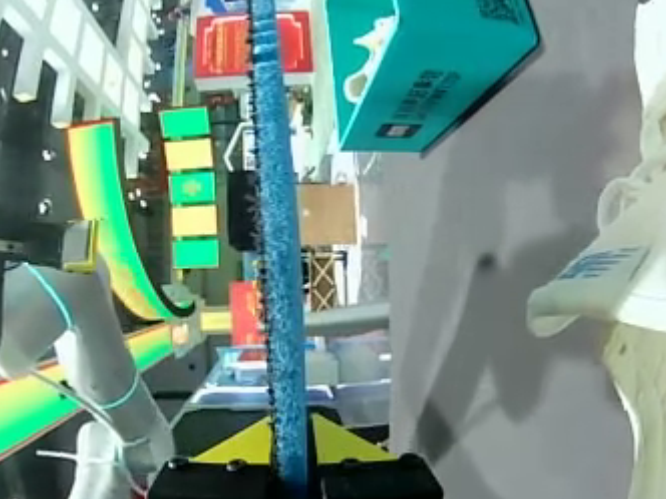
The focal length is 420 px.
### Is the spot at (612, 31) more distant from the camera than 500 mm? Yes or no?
No.

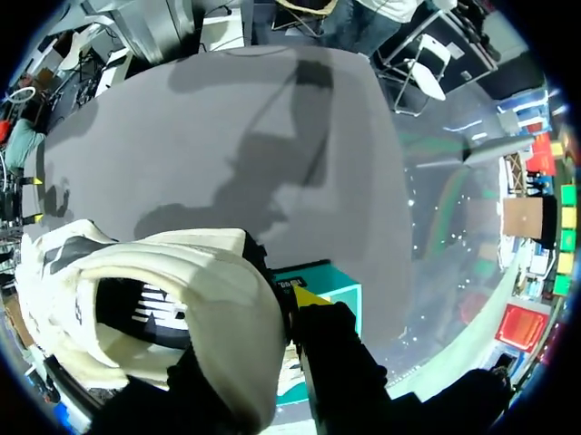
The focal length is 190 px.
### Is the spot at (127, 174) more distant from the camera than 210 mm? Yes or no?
Yes.

